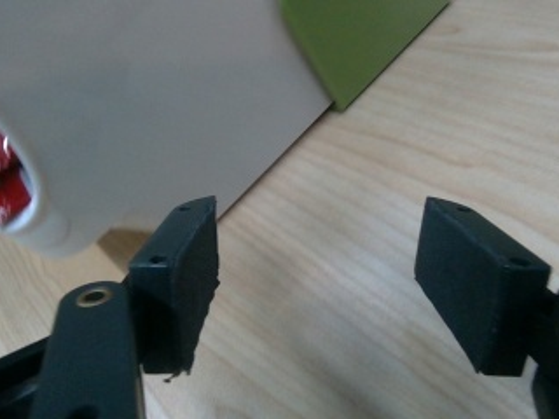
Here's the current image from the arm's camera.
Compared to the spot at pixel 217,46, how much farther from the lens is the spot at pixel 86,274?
3.8 centimeters

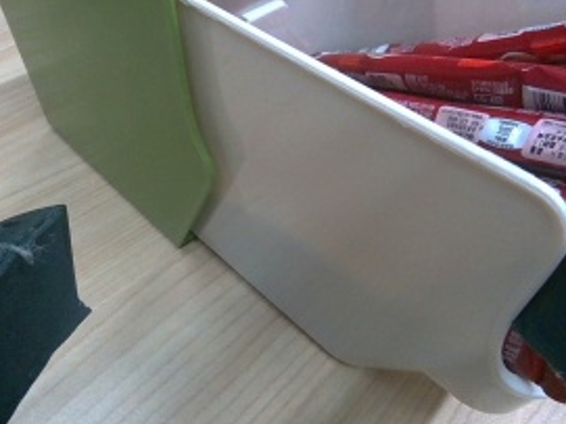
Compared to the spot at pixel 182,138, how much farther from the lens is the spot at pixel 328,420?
2.1 centimeters

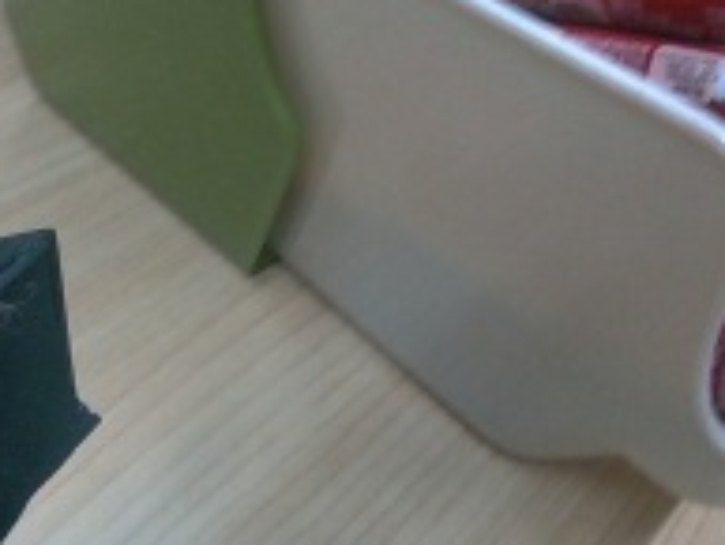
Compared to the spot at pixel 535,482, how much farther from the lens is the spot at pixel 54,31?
4.4 centimeters

